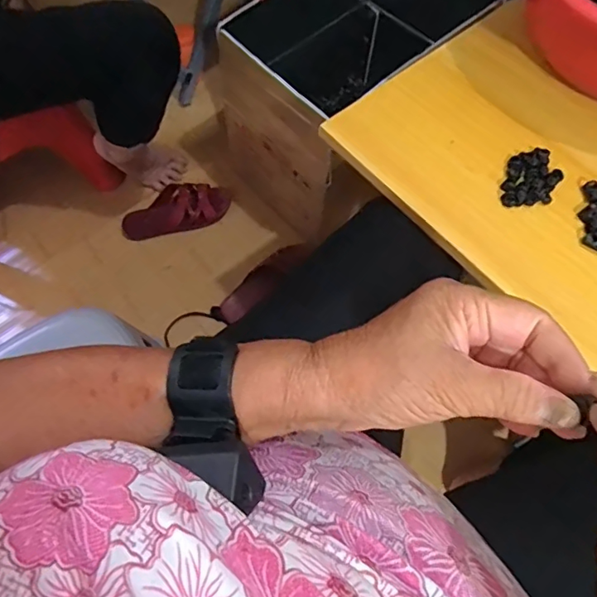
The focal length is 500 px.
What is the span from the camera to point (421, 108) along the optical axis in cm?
53.3

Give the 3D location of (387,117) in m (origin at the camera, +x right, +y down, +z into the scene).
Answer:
(0.090, -0.186, 0.526)

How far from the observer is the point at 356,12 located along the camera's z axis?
1006mm

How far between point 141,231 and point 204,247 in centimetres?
13.7

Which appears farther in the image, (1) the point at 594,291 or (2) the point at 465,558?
(1) the point at 594,291

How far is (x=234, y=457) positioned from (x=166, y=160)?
3.264 feet

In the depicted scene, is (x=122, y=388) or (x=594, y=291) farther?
(x=594, y=291)

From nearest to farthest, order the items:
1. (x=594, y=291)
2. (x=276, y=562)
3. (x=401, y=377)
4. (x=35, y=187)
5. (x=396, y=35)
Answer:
1. (x=276, y=562)
2. (x=401, y=377)
3. (x=594, y=291)
4. (x=35, y=187)
5. (x=396, y=35)

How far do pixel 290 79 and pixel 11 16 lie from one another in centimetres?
50.8

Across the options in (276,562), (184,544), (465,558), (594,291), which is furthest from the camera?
(594,291)

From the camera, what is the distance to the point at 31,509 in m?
0.18

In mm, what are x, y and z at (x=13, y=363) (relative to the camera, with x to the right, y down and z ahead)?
(-164, 37, 275)

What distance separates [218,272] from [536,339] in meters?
0.84

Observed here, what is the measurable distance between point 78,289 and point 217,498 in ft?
2.88

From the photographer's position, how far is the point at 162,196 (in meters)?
1.05

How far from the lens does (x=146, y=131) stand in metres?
0.83

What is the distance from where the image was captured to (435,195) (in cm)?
50.5

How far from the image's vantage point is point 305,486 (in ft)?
0.90

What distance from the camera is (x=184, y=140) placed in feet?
3.87

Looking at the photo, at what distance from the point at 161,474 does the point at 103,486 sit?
0.081 feet

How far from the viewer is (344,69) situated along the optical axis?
3.515ft

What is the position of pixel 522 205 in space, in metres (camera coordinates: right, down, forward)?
(0.208, -0.088, 0.498)

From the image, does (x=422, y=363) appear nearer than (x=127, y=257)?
Yes
